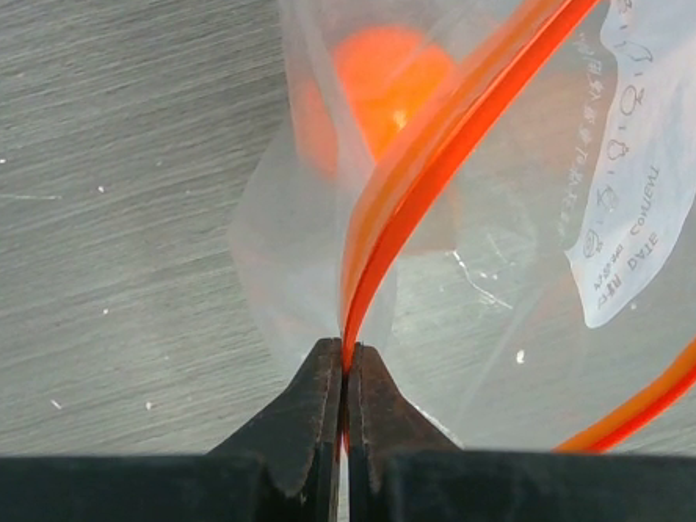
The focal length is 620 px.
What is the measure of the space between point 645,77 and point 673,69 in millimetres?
18

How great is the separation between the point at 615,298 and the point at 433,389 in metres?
0.131

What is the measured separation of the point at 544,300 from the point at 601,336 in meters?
0.048

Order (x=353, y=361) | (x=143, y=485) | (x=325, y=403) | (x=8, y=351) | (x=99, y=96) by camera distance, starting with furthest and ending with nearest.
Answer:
(x=8, y=351) → (x=99, y=96) → (x=353, y=361) → (x=325, y=403) → (x=143, y=485)

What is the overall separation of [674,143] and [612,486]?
399 millimetres

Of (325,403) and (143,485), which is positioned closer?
(143,485)

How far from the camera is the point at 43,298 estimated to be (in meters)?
0.367

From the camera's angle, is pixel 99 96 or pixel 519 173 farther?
pixel 519 173

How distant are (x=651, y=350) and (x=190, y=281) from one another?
0.992 feet

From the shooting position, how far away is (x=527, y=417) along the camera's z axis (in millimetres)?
407

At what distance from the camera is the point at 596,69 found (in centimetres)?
36.4

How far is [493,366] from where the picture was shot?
398 mm

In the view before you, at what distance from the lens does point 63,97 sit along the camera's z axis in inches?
13.63

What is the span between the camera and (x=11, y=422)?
1.250ft

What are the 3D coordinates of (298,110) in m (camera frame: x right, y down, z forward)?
(-0.028, -0.086, 0.357)

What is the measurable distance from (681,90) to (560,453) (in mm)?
400

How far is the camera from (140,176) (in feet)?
1.174

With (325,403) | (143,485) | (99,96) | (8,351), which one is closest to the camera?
(143,485)

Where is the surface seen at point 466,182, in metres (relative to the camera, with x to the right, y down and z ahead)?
(0.071, -0.047, 0.373)

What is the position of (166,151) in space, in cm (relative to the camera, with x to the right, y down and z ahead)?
(-10.4, -6.3, 35.6)

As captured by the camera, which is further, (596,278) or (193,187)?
(596,278)

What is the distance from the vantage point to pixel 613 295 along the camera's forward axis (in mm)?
395

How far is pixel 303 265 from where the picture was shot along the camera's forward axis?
37.6 cm
